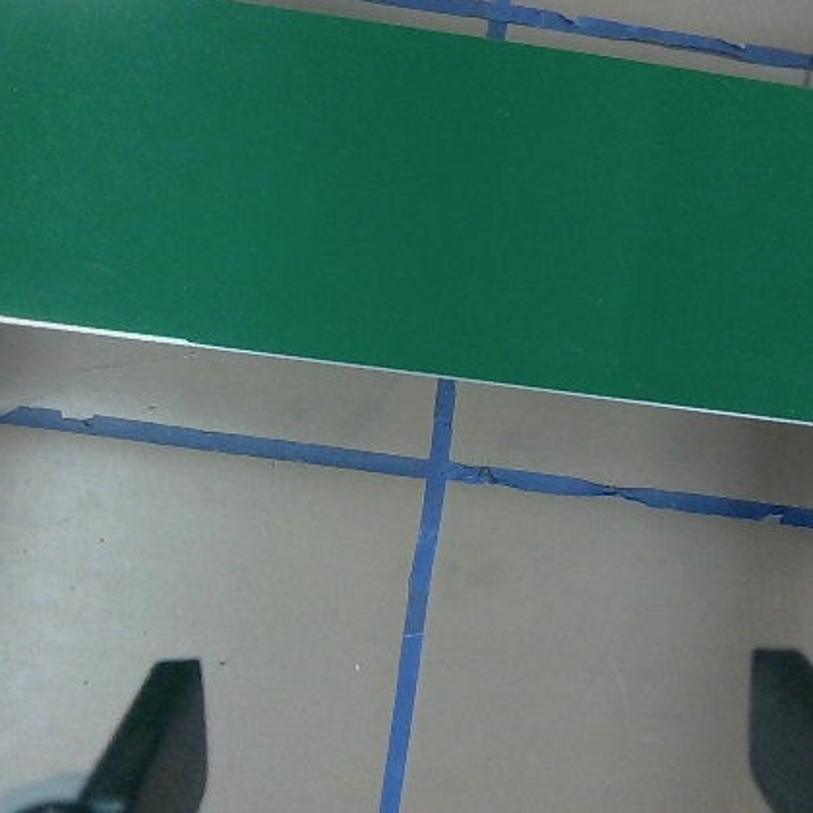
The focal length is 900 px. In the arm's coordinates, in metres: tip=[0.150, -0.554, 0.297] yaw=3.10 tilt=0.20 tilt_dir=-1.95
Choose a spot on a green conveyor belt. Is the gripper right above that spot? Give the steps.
Green conveyor belt: pixel (16, 144)
Where the gripper would land: (391, 509)
Offset right in the picture ≈ -0.161 m
Offset up in the picture ≈ 0.166 m
Picture right, in the arm's axes = (cos(yaw), sin(yaw)) = (cos(3.10), sin(3.10)) = (-0.999, 0.042)
Picture up, in the arm's axes = (-sin(yaw), cos(yaw)) = (-0.042, -0.999)
Move = offset right × picture right + offset up × picture up = -0.161 × (-0.999, 0.042) + 0.166 × (-0.042, -0.999) = (0.154, -0.173) m
Goal = tip + move = (0.150, -0.554) + (0.154, -0.173) = (0.304, -0.727) m
Distance to move = √(0.154² + (-0.173)²) = 0.232 m
Lined up (within 0.02 m)? 0.232 ≥ 0.02, so no
